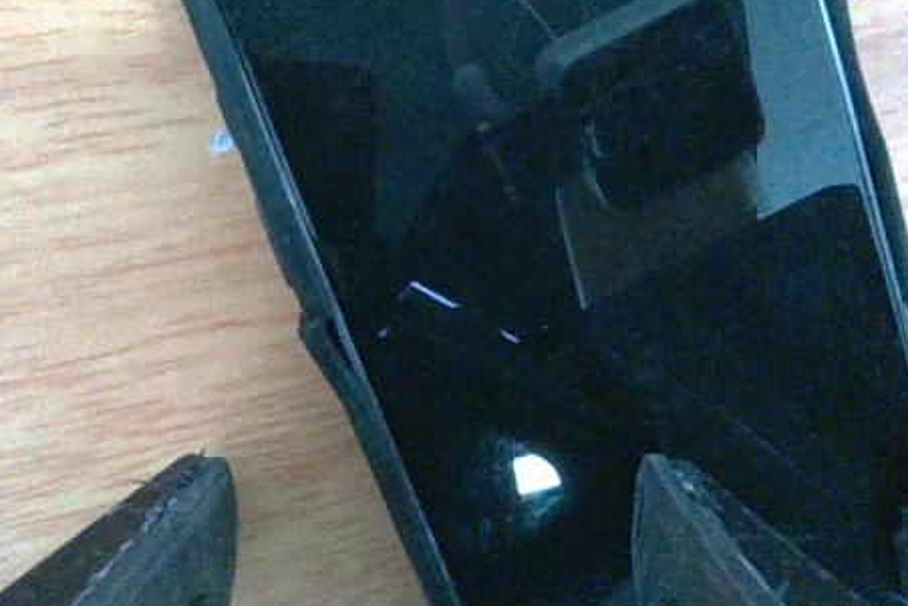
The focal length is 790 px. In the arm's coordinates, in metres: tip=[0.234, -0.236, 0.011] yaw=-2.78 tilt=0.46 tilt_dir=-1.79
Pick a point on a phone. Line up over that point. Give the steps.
Phone: pixel (596, 353)
Where the gripper would land: (433, 504)
Gap right in the picture ≈ 0.021 m
Gap up in the picture ≈ 0.018 m
Picture right, in the arm's axes = (cos(yaw), sin(yaw)) = (cos(-2.78), sin(-2.78)) = (-0.935, -0.354)
Picture up, in the arm's axes = (-sin(yaw), cos(yaw)) = (0.354, -0.935)
Move = gap right × picture right + gap up × picture up = 0.021 × (-0.935, -0.354) + 0.018 × (0.354, -0.935) = (-0.013, -0.024) m
Target = tip + move = (0.234, -0.236) + (-0.013, -0.024) = (0.221, -0.260) m
Distance to move = √((-0.013)² + (-0.024)²) = 0.027 m
Lined up before moving (within 0.02 m)? 0.027 ≥ 0.02, so no
